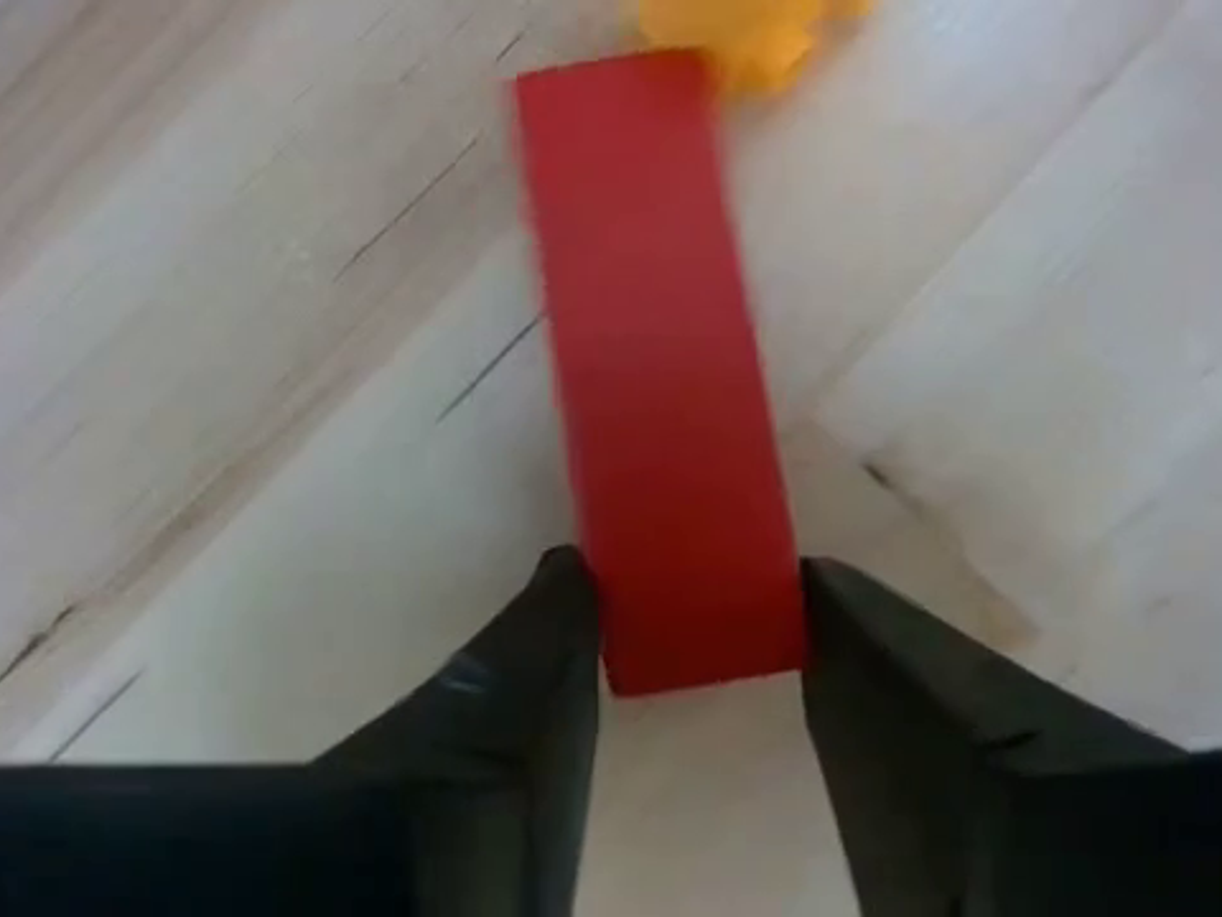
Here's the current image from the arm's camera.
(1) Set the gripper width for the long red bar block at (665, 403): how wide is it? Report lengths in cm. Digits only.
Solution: 2
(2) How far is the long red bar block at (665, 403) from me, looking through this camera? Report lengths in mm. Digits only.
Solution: 95
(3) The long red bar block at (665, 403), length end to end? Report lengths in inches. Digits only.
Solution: 3
